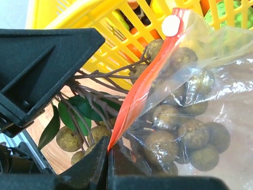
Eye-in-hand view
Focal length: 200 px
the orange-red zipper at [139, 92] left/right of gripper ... Right.
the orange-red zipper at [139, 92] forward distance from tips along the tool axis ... 11 millimetres.
